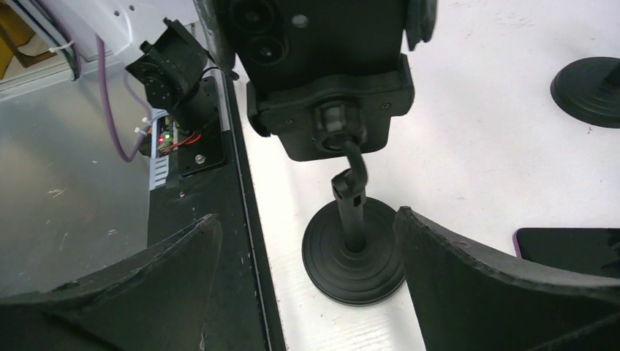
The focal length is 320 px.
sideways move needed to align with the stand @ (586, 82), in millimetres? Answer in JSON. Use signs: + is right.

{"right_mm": 350}

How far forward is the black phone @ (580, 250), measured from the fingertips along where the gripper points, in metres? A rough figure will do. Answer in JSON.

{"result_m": 0.06}

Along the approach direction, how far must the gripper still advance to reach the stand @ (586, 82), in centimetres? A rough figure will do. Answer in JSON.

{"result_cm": 26}

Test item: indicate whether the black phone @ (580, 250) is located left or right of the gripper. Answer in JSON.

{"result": "right"}

